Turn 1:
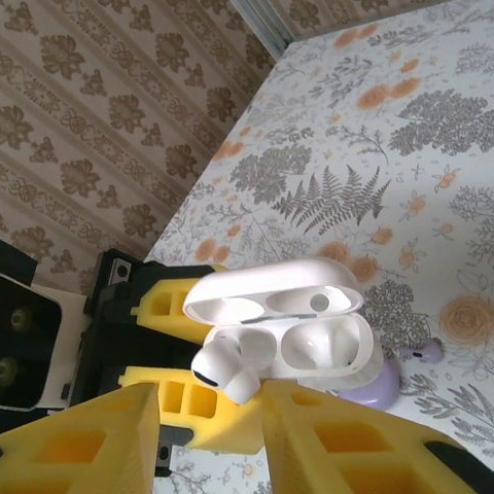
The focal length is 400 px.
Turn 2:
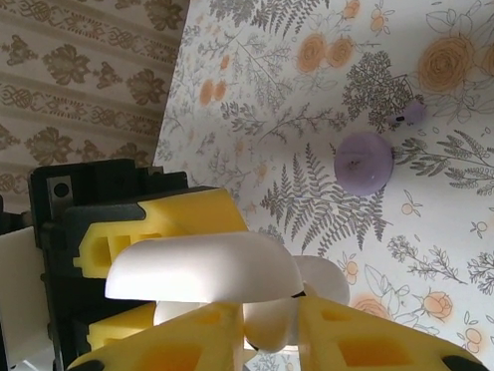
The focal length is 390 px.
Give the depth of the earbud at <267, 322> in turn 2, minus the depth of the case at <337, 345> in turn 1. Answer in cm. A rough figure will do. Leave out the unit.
-3

